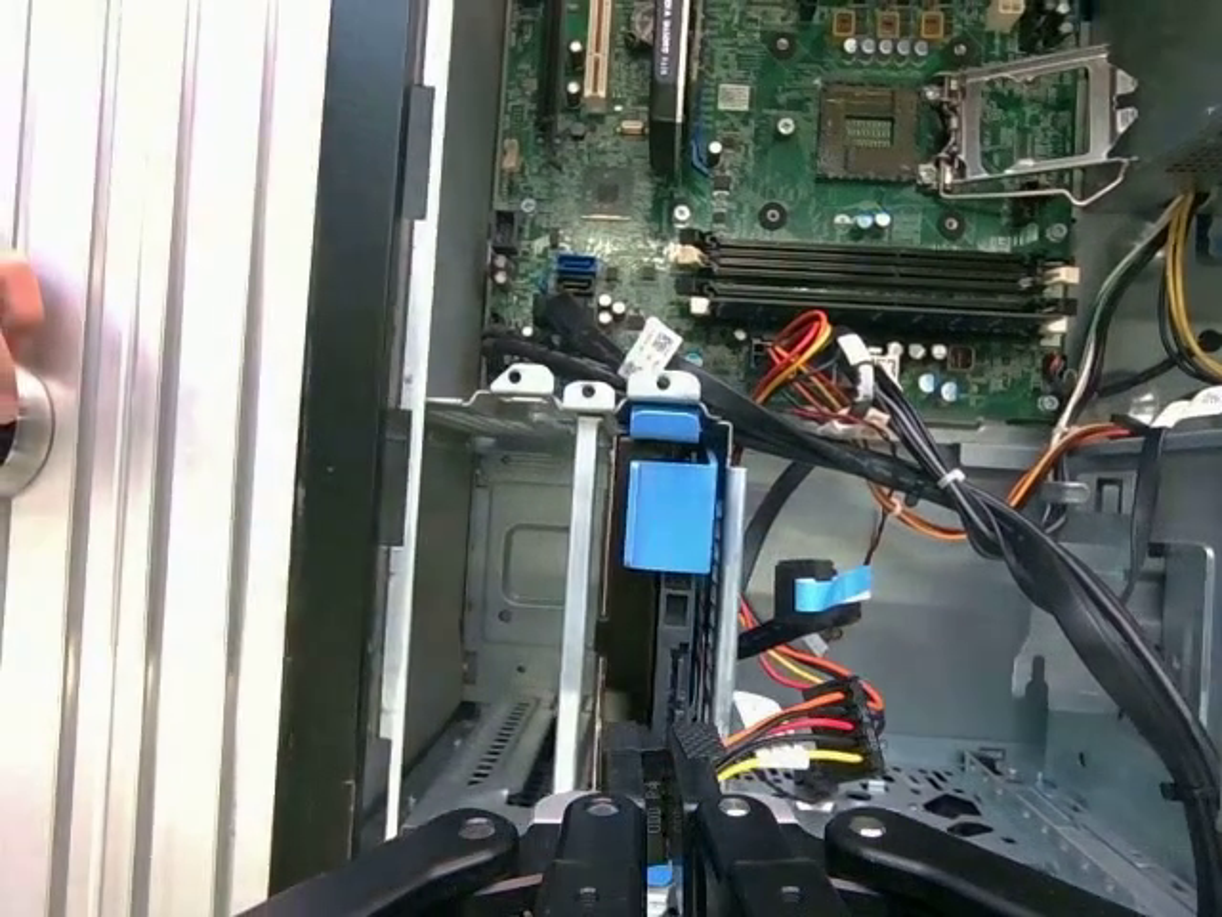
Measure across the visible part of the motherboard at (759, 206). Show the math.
Actual span ≈ 24.1 cm
Edge pixels: (497, 201), (1072, 213)
Apparent span = √((1072 - 497)² + (213 - 201)²) = 575 px
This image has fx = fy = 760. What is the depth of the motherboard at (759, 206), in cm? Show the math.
Distance from the camera = focal length × actual span / apparent span = 760 × 24.1 / 575 = 31.9 cm
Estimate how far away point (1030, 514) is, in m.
0.301
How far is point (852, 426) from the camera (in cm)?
26.2
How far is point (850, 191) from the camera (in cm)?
32.0
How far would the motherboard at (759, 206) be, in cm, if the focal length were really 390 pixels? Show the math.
Distance from the camera = focal length × actual span / apparent span = 390 × 24.1 / 575 = 16.3 cm
